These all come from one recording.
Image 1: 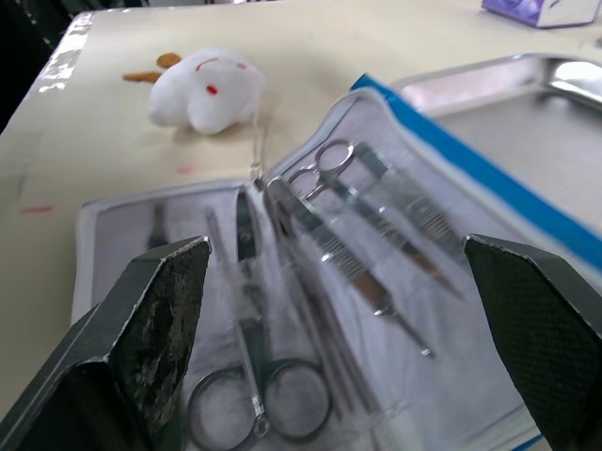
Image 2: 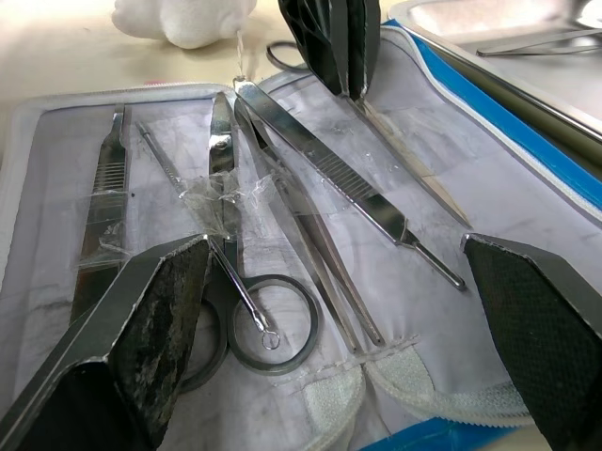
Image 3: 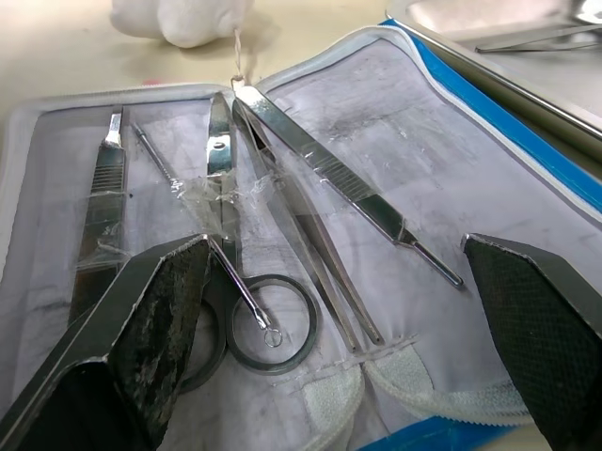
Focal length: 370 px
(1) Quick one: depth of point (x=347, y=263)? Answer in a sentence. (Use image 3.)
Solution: Relative to the camera, point (x=347, y=263) sits at a depth of 108 millimeters.
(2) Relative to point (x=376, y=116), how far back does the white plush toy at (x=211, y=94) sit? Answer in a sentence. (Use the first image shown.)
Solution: The additional distance from the camera to the white plush toy at (x=211, y=94), beyond point (x=376, y=116), is 77 millimeters.
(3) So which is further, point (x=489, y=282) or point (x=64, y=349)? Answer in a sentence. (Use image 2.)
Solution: Of point (x=489, y=282) and point (x=64, y=349), the one with the larger depth is point (x=489, y=282).
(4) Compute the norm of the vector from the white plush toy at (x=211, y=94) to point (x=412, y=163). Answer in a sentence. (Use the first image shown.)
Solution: The 3D distance between the white plush toy at (x=211, y=94) and point (x=412, y=163) comes to 158 millimeters.
